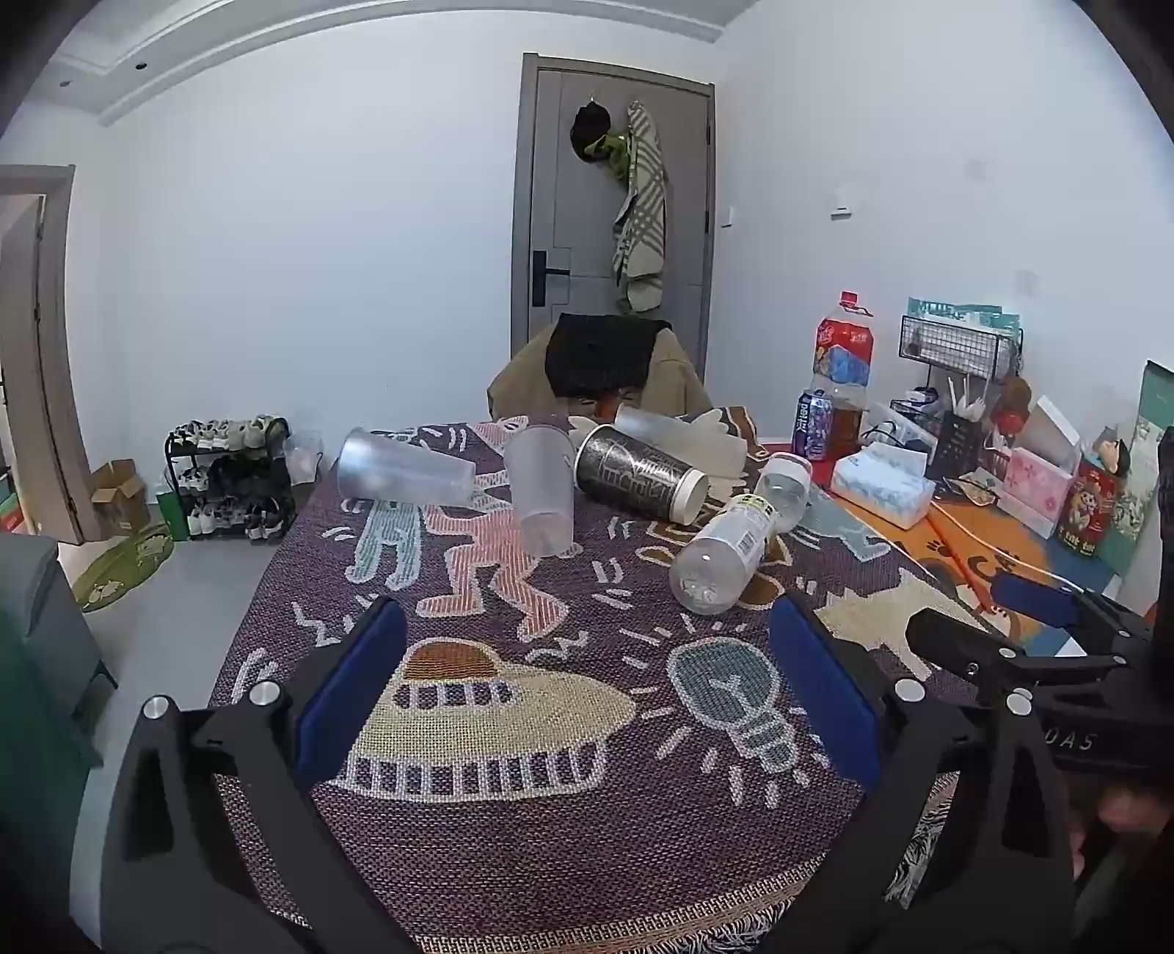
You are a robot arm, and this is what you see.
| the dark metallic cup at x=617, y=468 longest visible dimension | 0.153 m. |
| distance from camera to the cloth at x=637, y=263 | 1.673 m. |
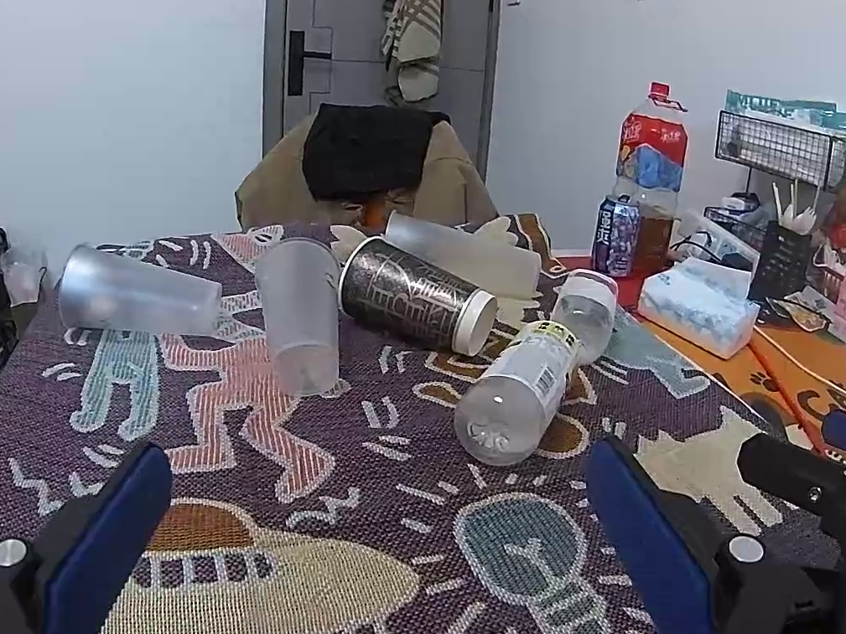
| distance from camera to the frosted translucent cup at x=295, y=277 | 0.465 m. |
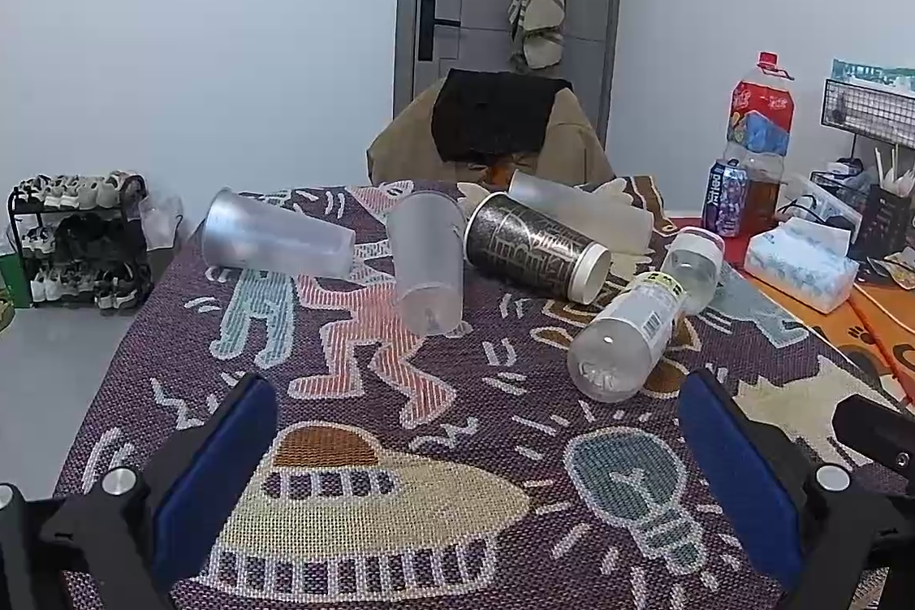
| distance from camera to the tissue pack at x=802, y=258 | 0.529 m. |
